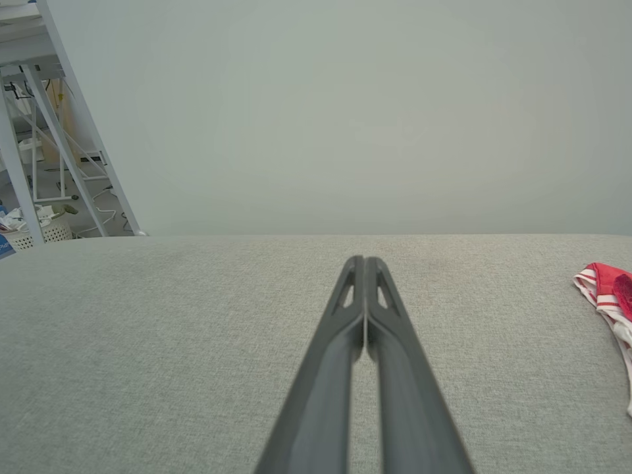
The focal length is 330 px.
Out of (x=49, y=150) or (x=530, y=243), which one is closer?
(x=530, y=243)

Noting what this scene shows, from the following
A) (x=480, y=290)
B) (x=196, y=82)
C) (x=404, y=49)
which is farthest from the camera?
(x=196, y=82)

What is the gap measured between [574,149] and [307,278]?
20.15 inches

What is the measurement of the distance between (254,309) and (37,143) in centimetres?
276.9

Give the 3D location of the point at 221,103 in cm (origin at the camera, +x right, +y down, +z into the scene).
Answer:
(-18.7, -26.6, 66.6)

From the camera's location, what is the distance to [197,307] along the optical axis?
354mm

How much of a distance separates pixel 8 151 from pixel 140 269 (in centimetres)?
103.5

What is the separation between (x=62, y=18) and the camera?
68.6 cm

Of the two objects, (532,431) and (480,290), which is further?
(480,290)

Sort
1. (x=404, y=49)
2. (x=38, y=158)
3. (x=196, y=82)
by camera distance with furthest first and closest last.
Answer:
1. (x=38, y=158)
2. (x=196, y=82)
3. (x=404, y=49)

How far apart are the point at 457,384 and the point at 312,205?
0.529 meters

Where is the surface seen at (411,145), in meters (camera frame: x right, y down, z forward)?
(0.178, -0.171, 0.587)

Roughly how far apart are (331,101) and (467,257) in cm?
38.3

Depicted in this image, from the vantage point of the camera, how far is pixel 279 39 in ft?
1.882

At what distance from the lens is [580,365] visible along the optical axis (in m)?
0.222

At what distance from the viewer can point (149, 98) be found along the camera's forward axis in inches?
28.02

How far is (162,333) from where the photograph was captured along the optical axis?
0.326 m

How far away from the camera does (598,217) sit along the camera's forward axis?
541 millimetres

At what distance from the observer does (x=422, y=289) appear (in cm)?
32.9

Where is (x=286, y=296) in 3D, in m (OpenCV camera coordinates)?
(-0.031, 0.063, 0.350)

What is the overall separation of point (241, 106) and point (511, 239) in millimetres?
545

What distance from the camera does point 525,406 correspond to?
0.668 ft

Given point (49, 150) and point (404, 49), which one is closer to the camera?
point (404, 49)
